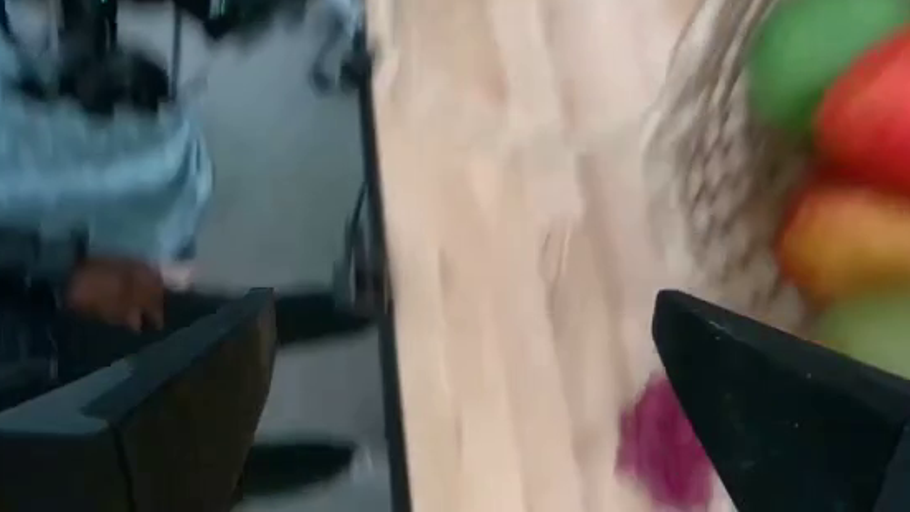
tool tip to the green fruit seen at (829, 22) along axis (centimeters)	19.3
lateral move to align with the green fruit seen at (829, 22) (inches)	right: 7.7
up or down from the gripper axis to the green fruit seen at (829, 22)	up
